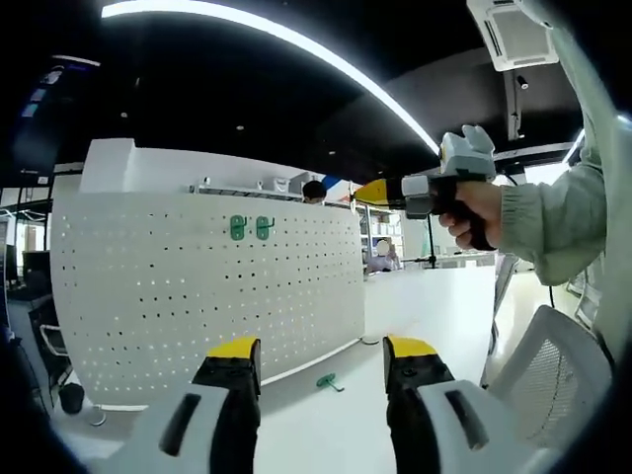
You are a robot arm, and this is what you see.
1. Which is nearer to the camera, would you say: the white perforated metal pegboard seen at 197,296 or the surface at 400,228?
The white perforated metal pegboard seen at 197,296
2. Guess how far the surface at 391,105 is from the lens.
189.7 centimeters
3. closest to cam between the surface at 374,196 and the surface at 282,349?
The surface at 374,196
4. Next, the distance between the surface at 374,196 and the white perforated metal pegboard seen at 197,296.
30.2 centimeters
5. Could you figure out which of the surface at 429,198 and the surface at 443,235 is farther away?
The surface at 443,235
